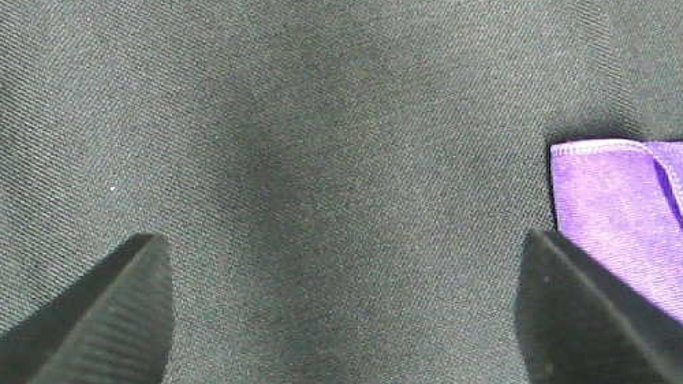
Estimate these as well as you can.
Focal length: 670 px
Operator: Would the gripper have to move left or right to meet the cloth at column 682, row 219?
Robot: right
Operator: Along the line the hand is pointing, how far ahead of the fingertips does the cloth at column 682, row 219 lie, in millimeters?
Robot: 158 mm
